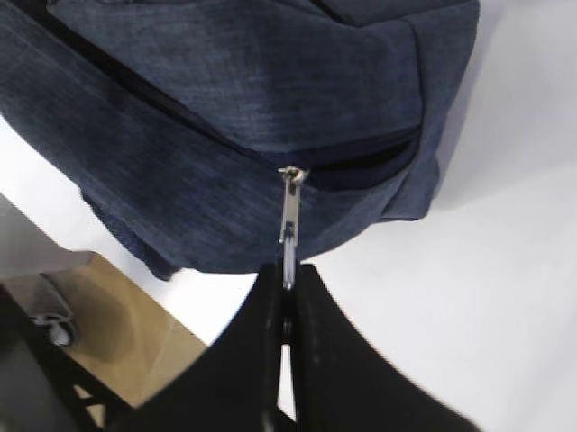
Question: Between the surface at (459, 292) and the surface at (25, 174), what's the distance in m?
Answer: 0.48 m.

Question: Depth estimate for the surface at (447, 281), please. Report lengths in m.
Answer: 0.29 m.

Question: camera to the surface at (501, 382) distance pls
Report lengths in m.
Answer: 0.28 m.

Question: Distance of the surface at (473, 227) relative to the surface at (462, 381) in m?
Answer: 0.10 m.

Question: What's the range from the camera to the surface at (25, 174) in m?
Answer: 0.52 m.

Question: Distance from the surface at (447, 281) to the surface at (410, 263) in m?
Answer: 0.03 m.

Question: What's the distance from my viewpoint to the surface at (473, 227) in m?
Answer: 0.29 m.

